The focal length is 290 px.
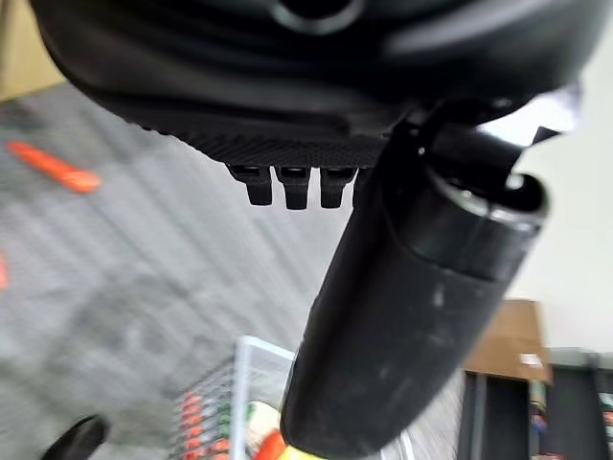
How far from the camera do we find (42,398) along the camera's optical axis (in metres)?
0.529

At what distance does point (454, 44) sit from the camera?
0.038 meters

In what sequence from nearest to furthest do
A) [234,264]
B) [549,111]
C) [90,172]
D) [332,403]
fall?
[549,111], [332,403], [90,172], [234,264]

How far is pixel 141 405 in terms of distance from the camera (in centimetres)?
65.2

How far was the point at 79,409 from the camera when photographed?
1.870 ft

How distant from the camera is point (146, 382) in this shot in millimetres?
668

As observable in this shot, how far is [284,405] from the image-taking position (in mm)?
103

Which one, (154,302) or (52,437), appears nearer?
(52,437)

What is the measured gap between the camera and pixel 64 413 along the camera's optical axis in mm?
550

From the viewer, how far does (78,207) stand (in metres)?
0.618

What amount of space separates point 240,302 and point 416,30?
0.933 metres

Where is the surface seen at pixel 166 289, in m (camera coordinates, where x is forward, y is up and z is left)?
(0.735, -0.118, 0.393)

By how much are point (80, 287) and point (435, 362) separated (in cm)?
75.3

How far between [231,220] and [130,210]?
11.06 inches

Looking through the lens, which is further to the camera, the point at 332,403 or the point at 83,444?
the point at 83,444

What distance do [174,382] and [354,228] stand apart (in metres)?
0.827

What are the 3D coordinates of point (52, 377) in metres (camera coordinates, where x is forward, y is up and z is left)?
(0.545, -0.254, 0.512)

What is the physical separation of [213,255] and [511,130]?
0.879 m

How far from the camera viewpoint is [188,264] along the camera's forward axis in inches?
31.15

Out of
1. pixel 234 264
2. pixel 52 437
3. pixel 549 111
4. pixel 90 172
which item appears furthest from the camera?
pixel 234 264

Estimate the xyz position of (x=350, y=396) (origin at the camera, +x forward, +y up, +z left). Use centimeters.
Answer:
(7.4, -3.9, -0.7)

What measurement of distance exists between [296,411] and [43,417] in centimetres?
72.0

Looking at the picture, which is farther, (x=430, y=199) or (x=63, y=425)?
(x=63, y=425)
